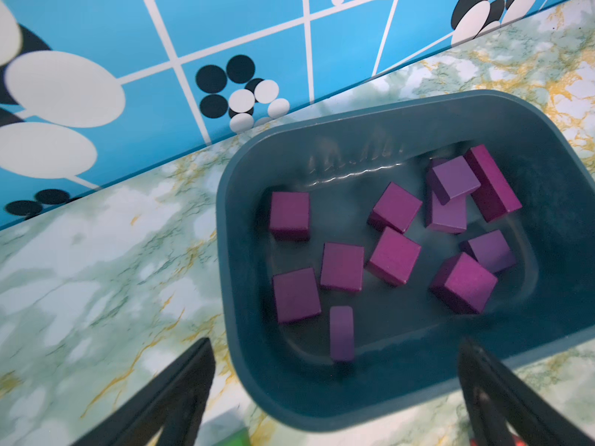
tool tip to the dark purple wooden cube at pixel (290, 212), in tool frame

left by 3.0 cm, up by 0.1 cm, forward by 10.4 cm

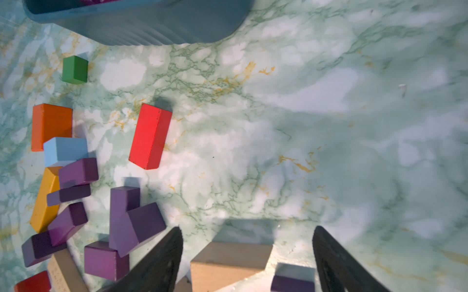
tool tip to the blue-grey plastic storage bin at pixel (122, 21), in tool frame

left by 10.2 cm, up by 11.1 cm, forward by 10.0 cm

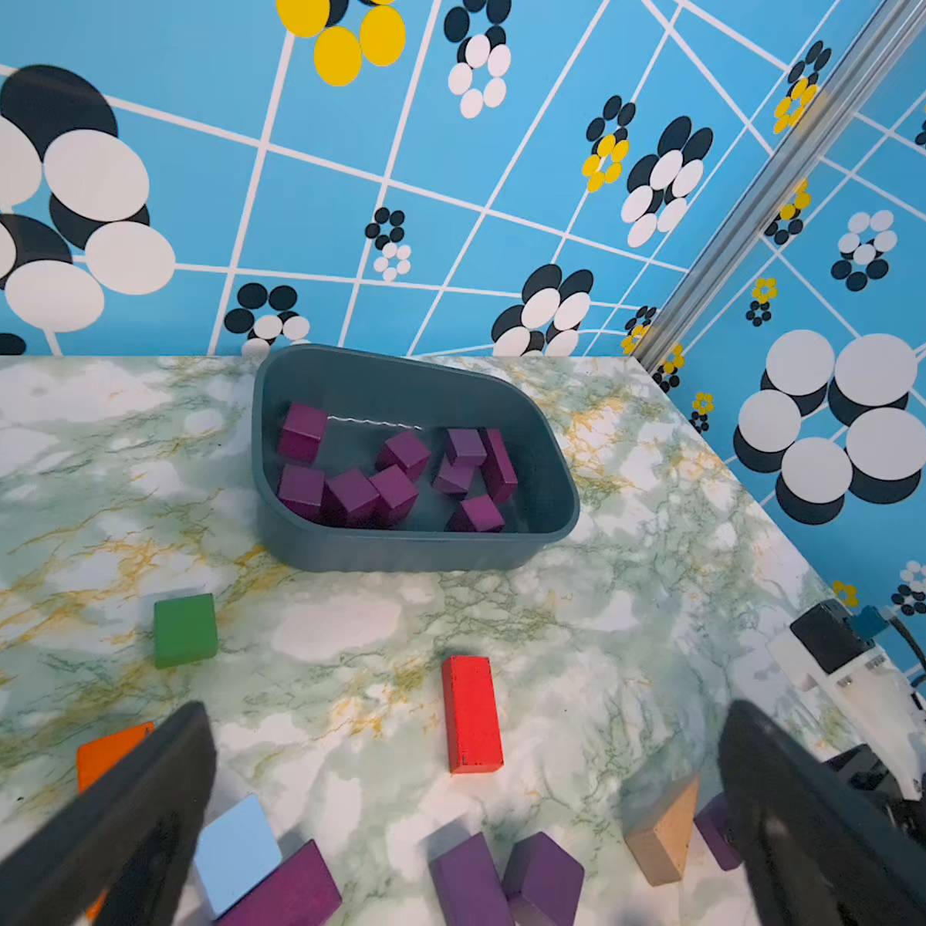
tool tip to the brick at pixel (285, 895), in tool frame

left by 7.7 cm, down by 18.8 cm, forward by 5.7 cm

